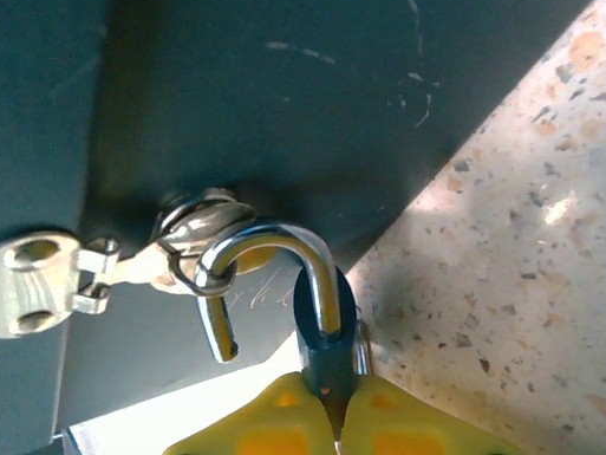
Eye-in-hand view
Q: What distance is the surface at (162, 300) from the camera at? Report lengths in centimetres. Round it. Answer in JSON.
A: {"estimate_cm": 8}
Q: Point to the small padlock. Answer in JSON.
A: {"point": [320, 340]}
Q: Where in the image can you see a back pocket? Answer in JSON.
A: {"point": null}
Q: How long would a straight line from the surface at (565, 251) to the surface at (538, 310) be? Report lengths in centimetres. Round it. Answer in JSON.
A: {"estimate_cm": 1}
